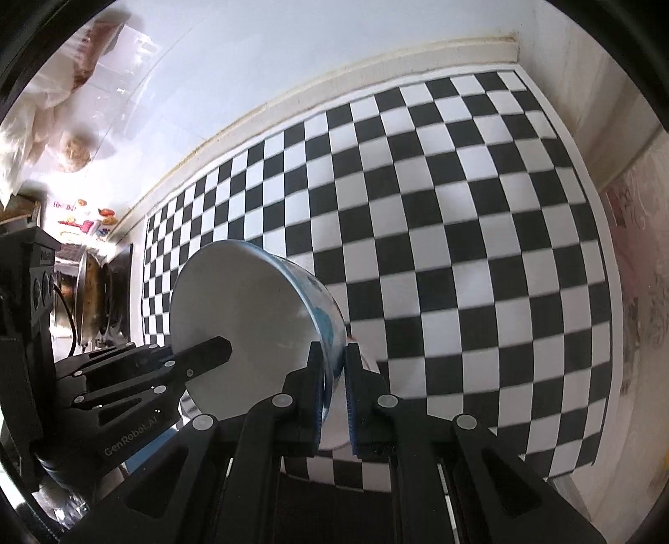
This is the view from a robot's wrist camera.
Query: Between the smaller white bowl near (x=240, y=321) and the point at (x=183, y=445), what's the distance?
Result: around 12.0 cm
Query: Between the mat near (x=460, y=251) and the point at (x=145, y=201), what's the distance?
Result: around 71.0 cm
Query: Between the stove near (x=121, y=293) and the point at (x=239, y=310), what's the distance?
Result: around 74.3 cm
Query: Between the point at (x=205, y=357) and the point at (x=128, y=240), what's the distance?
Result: around 79.2 cm
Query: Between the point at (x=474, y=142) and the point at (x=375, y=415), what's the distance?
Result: around 30.6 cm
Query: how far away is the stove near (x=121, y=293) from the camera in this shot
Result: around 60.5 cm
